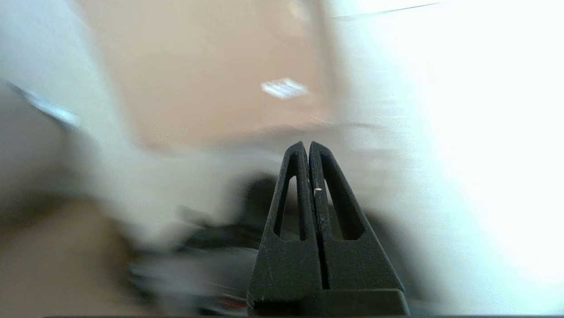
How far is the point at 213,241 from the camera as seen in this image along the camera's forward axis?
1.544 ft

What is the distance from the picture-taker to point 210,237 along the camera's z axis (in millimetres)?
480

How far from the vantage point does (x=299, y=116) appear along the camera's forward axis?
1.371 feet

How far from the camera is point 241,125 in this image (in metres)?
0.446

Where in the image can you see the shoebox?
(210, 75)

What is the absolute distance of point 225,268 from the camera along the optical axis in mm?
455

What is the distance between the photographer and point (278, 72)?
400 millimetres

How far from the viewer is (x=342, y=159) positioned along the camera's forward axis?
60.1cm
